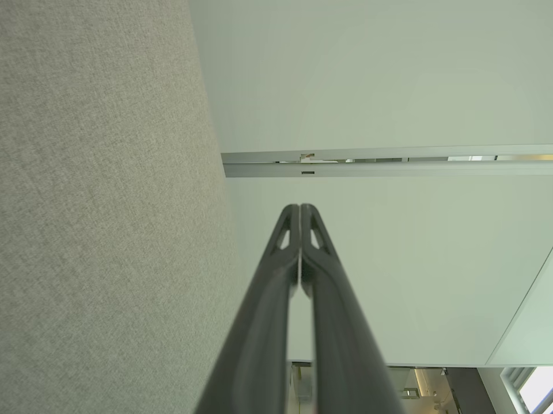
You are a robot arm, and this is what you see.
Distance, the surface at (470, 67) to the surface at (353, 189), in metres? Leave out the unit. 0.394
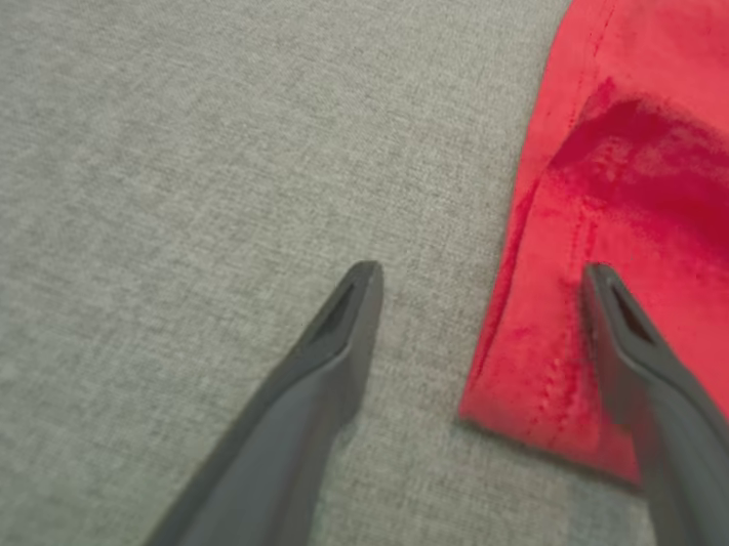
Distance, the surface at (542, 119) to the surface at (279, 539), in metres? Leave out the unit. 0.126
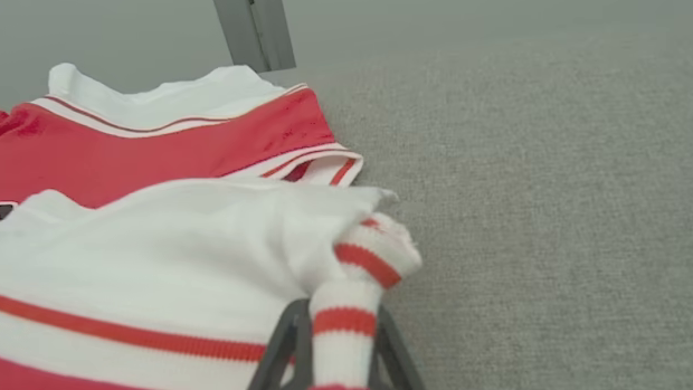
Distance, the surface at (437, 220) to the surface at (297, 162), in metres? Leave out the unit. 0.062
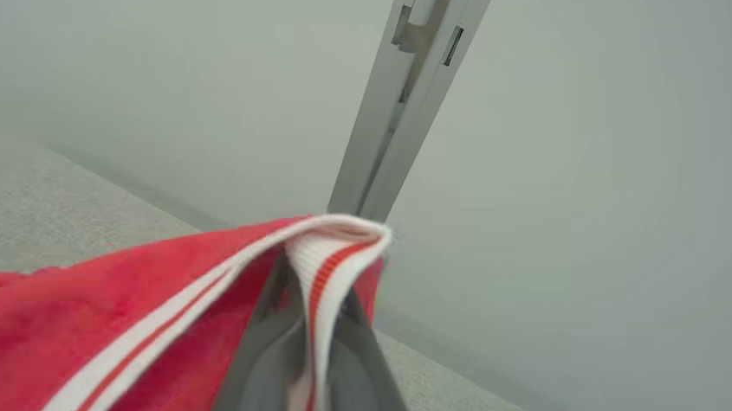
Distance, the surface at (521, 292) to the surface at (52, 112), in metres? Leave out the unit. 0.745
